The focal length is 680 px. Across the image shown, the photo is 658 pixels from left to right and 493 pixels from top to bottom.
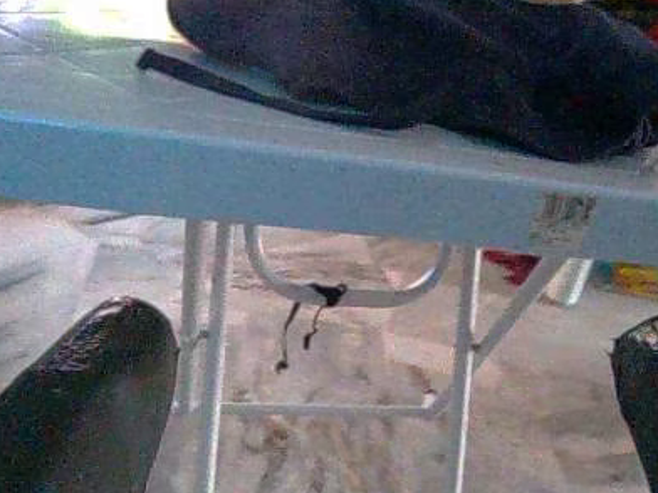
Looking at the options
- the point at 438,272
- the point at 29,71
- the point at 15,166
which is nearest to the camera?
the point at 15,166

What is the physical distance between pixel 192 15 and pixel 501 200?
22.1 cm

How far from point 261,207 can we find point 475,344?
0.598 m

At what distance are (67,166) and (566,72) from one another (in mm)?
267

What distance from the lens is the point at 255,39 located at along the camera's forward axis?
1.370 ft

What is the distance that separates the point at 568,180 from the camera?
13.33 inches

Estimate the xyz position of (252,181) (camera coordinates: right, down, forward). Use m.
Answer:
(-0.035, -0.029, 0.319)

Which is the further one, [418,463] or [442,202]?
[418,463]

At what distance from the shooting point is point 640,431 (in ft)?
0.308

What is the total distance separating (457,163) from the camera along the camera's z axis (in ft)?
1.095

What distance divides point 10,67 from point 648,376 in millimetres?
376

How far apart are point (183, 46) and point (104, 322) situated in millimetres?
425

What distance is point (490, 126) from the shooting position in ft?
1.239

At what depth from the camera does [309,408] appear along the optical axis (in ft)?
3.471

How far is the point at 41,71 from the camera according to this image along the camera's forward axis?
38.1 cm

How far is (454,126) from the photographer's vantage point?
0.386 m

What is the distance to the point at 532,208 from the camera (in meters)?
0.337

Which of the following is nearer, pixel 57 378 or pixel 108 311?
pixel 57 378

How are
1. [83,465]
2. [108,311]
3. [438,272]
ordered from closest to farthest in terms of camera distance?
[83,465] → [108,311] → [438,272]

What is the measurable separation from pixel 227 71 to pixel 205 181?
0.134m

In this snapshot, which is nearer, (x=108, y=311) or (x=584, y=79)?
(x=108, y=311)

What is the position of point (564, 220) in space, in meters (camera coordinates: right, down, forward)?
(0.118, -0.012, 0.341)

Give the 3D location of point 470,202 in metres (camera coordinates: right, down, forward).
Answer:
(0.069, -0.021, 0.331)
